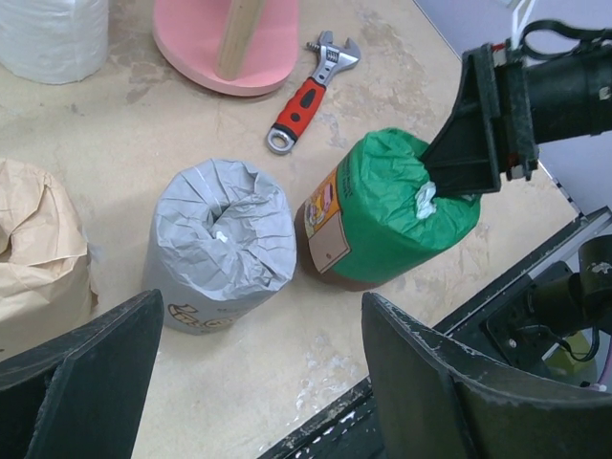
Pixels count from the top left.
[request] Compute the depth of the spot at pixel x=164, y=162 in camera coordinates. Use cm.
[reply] 41.4 cm
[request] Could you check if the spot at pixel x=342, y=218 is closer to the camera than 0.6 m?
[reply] yes
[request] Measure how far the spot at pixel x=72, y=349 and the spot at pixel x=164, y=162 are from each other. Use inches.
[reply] 13.9 in
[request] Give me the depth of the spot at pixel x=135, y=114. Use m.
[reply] 0.423 m
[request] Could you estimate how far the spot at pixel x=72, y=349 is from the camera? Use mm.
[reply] 86 mm
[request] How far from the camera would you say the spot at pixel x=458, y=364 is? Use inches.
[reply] 3.3 in
